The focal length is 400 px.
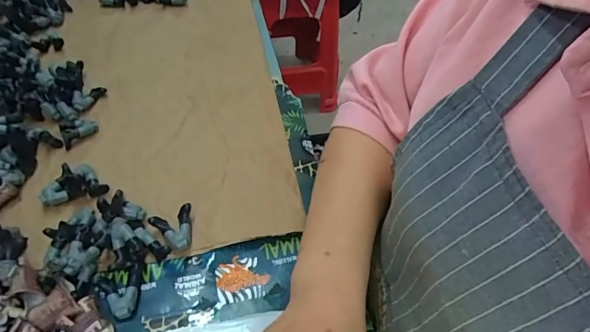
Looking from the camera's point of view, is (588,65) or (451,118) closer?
(588,65)

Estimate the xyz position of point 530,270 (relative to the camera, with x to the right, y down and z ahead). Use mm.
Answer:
(106, 47, 180)

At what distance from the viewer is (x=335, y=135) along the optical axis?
35.1cm

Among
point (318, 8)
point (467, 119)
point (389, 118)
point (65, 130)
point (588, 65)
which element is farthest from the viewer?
point (318, 8)

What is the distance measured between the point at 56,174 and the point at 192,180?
0.443 feet

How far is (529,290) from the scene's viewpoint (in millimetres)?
180

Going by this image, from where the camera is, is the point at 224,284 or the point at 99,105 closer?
the point at 224,284

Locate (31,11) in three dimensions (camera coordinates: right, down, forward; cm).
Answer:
(-38.7, -22.7, 58.8)

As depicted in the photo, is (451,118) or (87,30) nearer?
(451,118)

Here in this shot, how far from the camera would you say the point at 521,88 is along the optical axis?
0.637ft

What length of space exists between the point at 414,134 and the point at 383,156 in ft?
0.285

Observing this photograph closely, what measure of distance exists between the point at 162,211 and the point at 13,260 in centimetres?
12.2

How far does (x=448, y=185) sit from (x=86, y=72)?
0.478m

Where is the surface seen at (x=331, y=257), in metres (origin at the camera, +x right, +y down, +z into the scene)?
(0.025, 0.063, 0.276)

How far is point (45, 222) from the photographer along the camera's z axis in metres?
0.375

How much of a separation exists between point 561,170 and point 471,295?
7.3 centimetres

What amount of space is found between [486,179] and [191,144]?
1.066ft

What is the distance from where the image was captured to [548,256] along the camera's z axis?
174 millimetres

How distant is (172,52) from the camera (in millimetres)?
558

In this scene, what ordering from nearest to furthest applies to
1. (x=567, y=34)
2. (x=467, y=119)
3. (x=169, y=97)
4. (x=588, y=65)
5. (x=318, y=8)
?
(x=588, y=65)
(x=567, y=34)
(x=467, y=119)
(x=169, y=97)
(x=318, y=8)

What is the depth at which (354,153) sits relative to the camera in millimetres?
330

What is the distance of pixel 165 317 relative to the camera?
32.5 centimetres

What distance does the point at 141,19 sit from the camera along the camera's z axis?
0.611 meters
